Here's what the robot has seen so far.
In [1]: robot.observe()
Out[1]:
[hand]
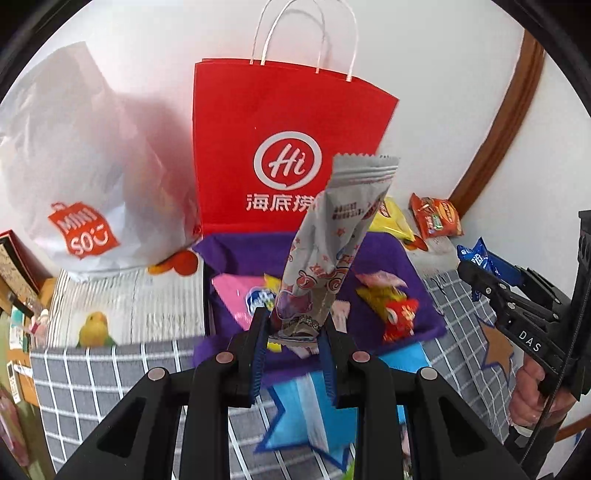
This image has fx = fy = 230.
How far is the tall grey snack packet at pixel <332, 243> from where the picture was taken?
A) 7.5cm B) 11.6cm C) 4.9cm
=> A
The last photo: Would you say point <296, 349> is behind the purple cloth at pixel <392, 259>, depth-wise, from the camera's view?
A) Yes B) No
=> B
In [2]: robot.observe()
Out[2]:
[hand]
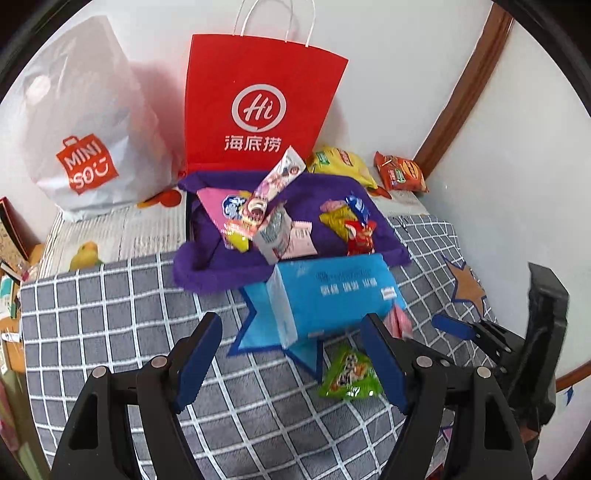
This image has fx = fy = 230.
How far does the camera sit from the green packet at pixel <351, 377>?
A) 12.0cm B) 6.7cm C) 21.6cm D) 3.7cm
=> C
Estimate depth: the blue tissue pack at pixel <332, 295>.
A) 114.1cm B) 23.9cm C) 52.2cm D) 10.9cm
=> B
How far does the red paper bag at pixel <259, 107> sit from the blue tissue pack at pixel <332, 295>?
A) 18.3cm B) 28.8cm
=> B
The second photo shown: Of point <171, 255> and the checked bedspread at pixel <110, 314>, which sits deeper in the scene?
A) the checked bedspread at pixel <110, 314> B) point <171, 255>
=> B
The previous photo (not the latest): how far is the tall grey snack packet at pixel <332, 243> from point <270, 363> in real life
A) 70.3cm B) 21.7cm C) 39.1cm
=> B
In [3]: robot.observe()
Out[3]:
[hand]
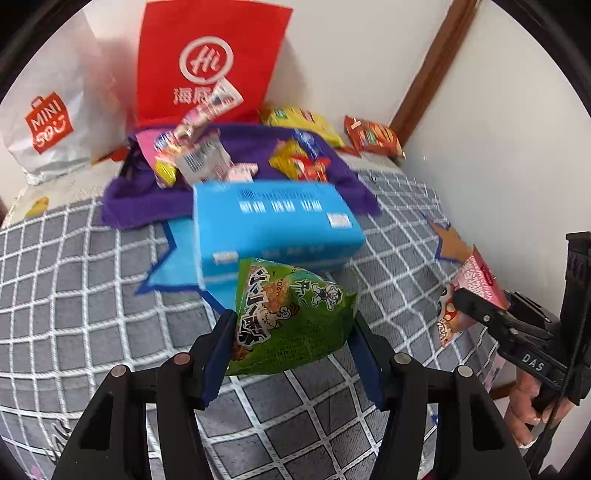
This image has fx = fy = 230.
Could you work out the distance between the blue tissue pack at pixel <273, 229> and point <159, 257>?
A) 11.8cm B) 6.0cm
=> A
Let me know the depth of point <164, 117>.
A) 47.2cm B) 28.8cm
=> B
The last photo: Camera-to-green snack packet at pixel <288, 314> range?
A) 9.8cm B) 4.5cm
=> A
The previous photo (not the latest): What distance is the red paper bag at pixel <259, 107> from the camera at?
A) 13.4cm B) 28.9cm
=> B
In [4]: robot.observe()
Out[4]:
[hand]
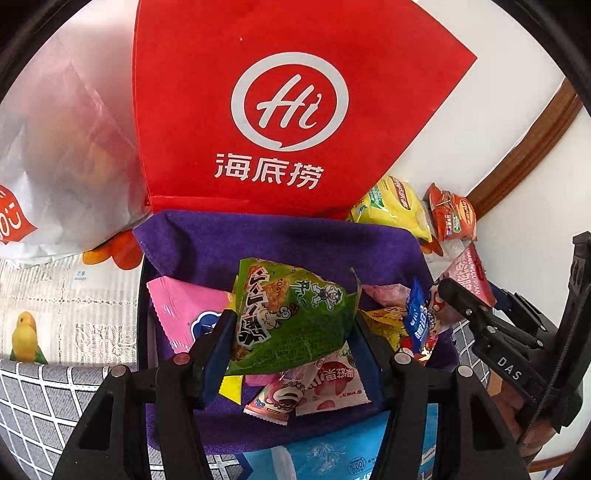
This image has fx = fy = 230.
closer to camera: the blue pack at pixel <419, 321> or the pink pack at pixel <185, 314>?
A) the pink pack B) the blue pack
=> A
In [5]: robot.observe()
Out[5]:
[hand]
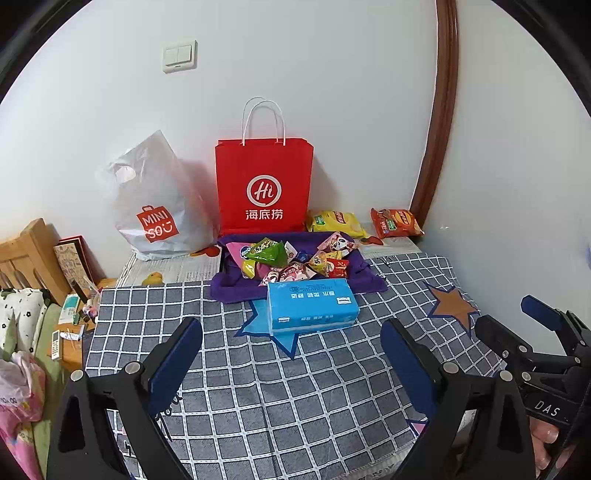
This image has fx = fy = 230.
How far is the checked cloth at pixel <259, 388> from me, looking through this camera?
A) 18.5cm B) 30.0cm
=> B
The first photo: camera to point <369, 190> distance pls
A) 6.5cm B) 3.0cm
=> A
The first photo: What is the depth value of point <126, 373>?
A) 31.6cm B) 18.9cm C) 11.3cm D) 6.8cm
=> B
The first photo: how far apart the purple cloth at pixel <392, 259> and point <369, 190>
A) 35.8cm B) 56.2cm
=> A
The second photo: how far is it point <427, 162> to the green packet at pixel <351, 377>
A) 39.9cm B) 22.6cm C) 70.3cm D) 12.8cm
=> C
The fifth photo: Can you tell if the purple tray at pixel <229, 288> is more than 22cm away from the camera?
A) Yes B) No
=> A
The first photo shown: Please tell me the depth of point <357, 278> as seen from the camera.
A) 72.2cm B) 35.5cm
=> B
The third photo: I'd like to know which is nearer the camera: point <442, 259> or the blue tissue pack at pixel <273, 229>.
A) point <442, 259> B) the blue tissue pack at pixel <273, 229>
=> B
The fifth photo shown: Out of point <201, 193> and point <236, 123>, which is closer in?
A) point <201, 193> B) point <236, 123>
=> B
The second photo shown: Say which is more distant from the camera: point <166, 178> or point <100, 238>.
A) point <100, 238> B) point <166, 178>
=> B
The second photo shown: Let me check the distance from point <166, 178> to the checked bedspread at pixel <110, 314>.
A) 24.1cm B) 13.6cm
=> A
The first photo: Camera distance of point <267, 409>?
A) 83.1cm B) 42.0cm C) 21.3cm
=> C
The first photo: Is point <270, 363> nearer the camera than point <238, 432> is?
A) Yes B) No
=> B
